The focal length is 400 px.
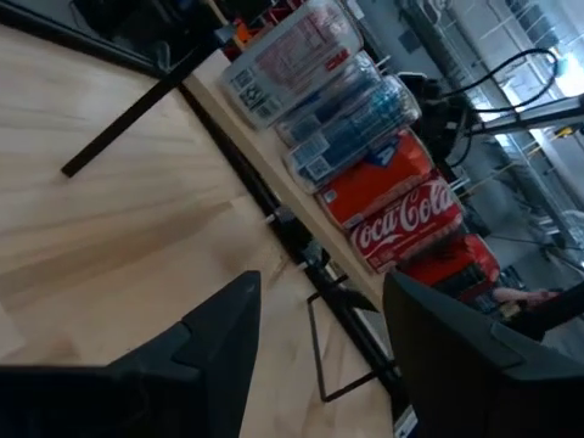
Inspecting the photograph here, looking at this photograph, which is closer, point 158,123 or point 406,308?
point 406,308

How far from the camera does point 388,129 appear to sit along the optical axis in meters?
0.38

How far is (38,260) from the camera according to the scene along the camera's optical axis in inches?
10.57

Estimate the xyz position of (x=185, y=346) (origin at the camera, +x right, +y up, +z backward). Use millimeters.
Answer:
(-17, -21, -64)

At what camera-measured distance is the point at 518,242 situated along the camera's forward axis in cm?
407.8

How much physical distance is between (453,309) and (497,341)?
1.4 cm

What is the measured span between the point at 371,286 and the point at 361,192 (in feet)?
0.33

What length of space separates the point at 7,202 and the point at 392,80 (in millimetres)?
337

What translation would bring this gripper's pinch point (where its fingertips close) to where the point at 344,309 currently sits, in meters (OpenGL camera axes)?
(0.093, -0.155, -0.652)

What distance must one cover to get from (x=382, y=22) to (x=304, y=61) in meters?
3.79

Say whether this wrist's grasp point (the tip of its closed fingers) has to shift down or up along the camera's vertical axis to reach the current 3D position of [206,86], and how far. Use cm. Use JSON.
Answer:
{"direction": "up", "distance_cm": 12.6}

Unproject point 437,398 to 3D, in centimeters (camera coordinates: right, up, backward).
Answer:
(2.8, -3.5, -7.6)

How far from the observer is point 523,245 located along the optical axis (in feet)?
13.37

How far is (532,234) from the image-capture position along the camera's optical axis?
4.04m

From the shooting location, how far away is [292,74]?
13.21 inches

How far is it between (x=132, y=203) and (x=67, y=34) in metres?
0.24

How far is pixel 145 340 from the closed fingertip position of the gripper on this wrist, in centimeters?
24.9

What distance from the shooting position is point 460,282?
44.3 centimetres

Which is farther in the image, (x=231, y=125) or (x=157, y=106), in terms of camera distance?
(x=157, y=106)

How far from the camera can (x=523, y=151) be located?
12.807 feet

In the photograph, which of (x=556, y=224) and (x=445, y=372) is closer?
(x=445, y=372)

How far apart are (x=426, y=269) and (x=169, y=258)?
0.944 ft

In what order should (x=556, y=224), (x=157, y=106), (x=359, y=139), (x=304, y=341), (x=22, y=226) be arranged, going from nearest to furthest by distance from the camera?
(x=22, y=226), (x=359, y=139), (x=304, y=341), (x=157, y=106), (x=556, y=224)

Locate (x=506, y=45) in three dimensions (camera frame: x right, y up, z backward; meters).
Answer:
(1.876, 1.516, -3.447)

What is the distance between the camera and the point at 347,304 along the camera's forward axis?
2.484 feet

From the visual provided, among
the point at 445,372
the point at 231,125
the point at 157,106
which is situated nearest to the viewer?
the point at 445,372

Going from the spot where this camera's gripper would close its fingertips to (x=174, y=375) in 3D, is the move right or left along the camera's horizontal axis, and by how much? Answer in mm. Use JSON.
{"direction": "left", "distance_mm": 24}
